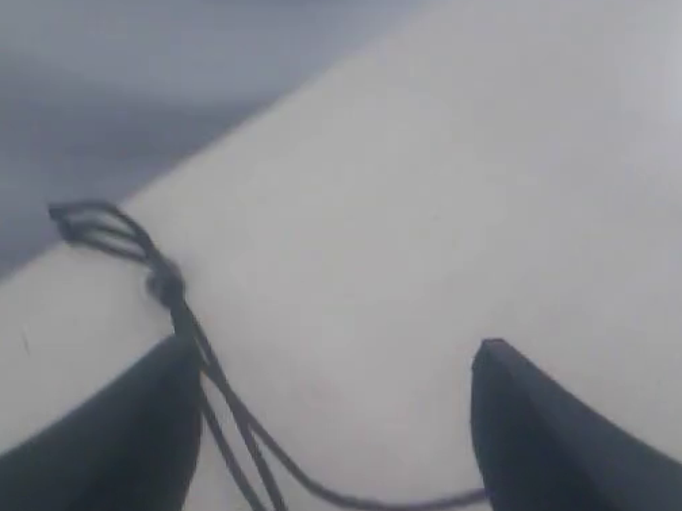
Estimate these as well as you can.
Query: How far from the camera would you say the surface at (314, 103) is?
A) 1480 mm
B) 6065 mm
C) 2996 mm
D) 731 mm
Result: D
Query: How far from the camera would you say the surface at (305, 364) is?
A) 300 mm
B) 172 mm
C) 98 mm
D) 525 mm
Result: D
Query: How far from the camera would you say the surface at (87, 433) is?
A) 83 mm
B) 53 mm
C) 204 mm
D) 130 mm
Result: A
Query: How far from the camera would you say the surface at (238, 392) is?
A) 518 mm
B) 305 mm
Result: A
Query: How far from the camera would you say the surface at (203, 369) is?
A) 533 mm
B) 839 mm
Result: A
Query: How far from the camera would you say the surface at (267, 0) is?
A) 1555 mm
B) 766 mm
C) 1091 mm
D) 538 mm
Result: B
